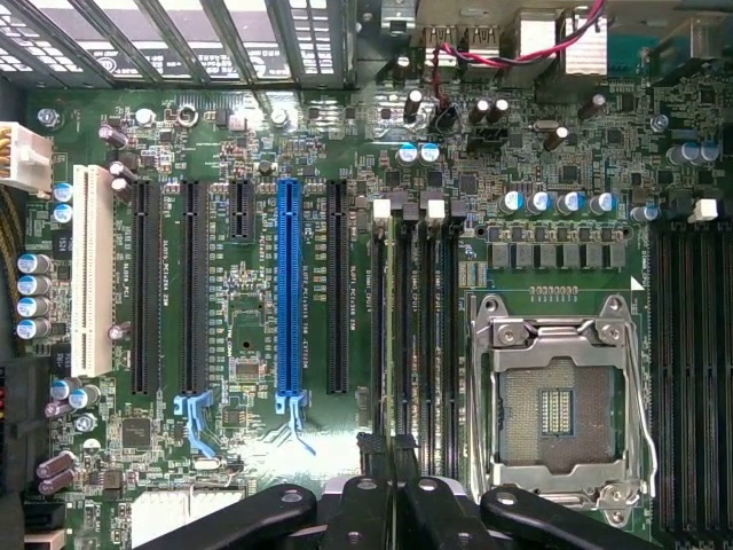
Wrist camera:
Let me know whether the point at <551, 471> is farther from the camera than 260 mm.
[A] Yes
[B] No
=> [B]
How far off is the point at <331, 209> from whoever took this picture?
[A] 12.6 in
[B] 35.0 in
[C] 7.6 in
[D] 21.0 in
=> [C]
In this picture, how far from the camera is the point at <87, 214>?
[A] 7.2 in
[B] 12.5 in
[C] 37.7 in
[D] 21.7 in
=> [A]
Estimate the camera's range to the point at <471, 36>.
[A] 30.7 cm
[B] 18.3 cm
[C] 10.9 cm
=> [B]
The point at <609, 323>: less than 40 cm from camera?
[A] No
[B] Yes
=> [B]
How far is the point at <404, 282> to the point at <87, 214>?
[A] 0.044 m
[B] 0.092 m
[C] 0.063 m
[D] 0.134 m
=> [D]
